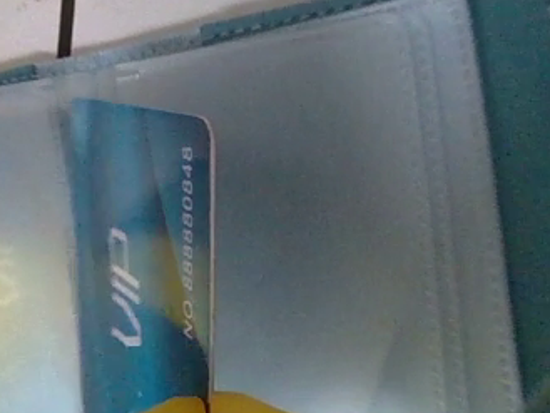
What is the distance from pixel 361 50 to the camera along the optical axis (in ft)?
0.36

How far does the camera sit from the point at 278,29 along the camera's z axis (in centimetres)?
11.4

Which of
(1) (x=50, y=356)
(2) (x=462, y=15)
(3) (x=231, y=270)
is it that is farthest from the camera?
(1) (x=50, y=356)

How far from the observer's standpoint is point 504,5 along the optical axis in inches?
3.85

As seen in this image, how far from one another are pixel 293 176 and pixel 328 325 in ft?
0.09

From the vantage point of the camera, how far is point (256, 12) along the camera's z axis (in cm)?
11.6

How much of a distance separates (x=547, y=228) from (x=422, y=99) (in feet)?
0.09

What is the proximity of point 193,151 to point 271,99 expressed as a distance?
23 millimetres

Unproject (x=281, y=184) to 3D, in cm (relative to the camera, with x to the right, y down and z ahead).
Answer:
(0.1, -0.4, 11.7)

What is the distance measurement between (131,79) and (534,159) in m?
0.07

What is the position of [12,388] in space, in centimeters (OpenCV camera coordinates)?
(-6.2, 4.3, 15.1)

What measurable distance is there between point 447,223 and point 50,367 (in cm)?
9.0

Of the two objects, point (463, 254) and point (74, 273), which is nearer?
point (463, 254)

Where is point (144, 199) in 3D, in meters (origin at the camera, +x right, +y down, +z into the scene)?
(-0.022, -0.001, 0.108)

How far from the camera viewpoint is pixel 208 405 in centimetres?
8.7

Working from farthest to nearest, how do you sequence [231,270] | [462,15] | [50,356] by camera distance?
[50,356] → [231,270] → [462,15]

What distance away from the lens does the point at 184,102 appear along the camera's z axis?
0.12 meters

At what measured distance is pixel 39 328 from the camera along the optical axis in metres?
0.14

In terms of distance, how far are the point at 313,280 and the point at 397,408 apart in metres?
0.03

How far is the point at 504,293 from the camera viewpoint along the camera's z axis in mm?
104

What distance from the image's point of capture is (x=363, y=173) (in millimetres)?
112

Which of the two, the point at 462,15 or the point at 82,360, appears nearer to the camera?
the point at 462,15

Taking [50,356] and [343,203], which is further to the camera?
[50,356]
